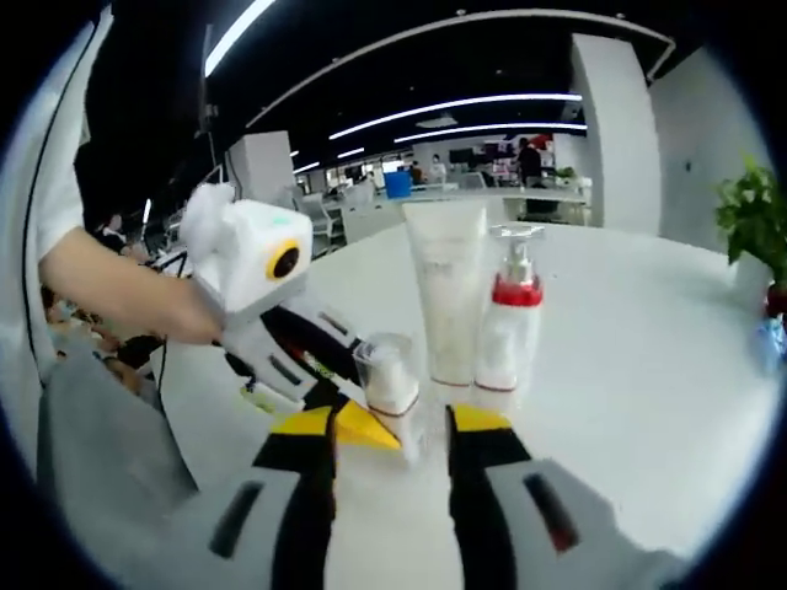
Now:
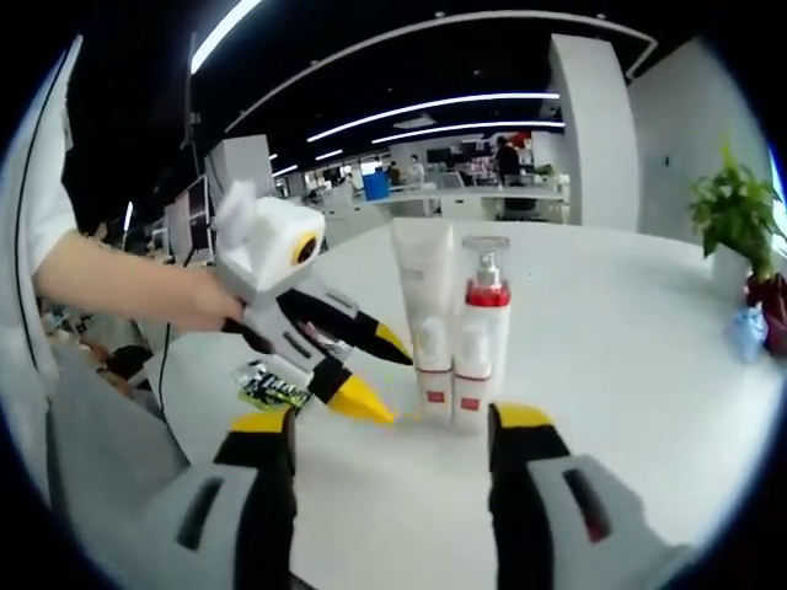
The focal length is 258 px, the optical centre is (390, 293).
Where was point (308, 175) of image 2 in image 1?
[329, 172]
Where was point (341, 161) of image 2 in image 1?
[363, 160]
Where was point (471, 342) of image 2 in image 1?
[497, 346]
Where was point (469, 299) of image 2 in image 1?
[496, 296]
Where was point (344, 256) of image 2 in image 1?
[362, 254]
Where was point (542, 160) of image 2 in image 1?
[564, 163]
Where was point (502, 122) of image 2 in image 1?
[524, 123]
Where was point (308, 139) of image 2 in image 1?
[329, 136]
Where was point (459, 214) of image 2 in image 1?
hidden
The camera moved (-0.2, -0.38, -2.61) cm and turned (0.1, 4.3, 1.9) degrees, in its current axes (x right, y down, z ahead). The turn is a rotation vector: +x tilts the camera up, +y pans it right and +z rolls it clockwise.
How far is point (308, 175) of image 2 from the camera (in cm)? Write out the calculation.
Match in image 1: (329, 172)
Lens distortion: too large to triangulate
Estimated depth ~ 503.2 cm
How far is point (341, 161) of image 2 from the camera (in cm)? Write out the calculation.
Match in image 1: (363, 160)
Lens distortion: too large to triangulate
Estimated depth ~ 516.5 cm
